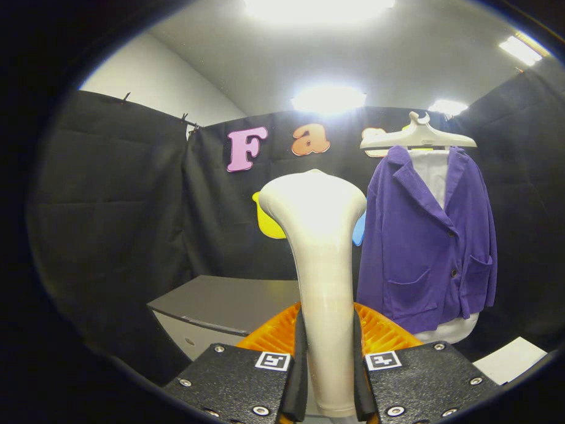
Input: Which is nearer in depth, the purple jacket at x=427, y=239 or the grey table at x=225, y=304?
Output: The purple jacket.
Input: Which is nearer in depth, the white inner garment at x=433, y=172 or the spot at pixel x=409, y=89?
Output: The white inner garment at x=433, y=172.
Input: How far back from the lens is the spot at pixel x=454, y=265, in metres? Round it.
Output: Around 0.36 m.
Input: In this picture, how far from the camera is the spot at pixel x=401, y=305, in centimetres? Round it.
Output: Around 41 cm.
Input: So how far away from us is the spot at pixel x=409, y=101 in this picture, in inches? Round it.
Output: Around 102 in.
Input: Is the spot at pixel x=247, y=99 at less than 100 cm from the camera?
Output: No.
